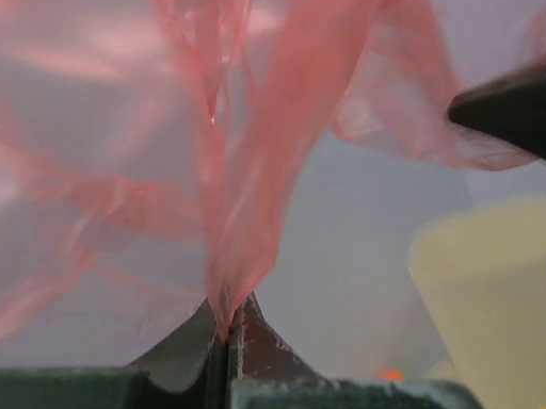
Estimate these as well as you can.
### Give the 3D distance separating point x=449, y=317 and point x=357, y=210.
approx 263mm

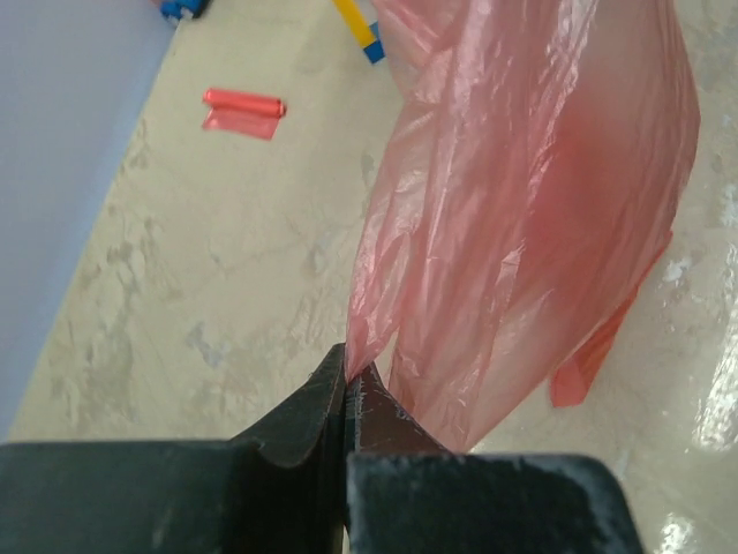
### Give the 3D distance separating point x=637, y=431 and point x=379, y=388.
approx 253mm

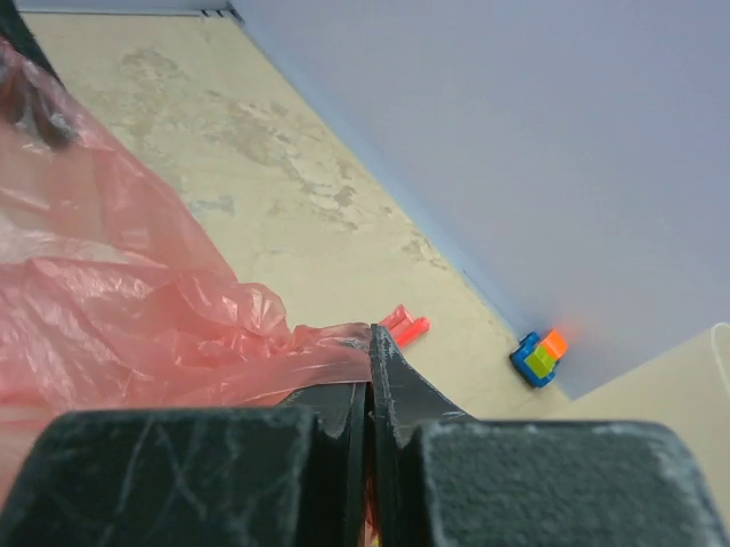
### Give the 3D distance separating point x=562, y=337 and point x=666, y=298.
approx 146mm

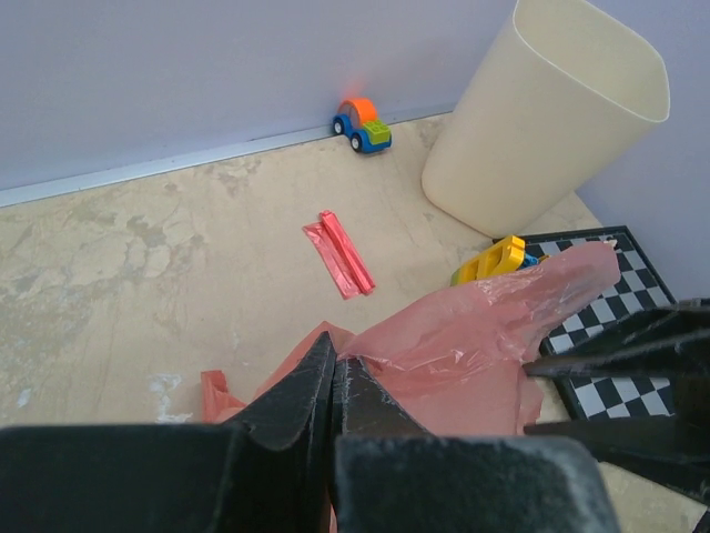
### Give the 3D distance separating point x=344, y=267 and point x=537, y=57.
approx 315mm

